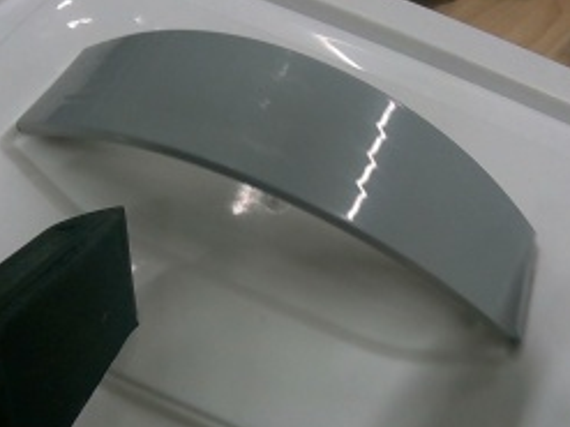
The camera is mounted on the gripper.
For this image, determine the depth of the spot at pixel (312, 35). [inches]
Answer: ~7.1 in
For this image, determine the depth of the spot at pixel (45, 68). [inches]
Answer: ~6.6 in
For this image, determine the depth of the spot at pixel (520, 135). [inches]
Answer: ~6.4 in
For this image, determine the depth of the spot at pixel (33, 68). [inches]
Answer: ~6.5 in
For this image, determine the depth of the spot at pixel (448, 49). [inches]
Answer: ~6.7 in
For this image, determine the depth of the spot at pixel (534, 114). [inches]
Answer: ~6.6 in
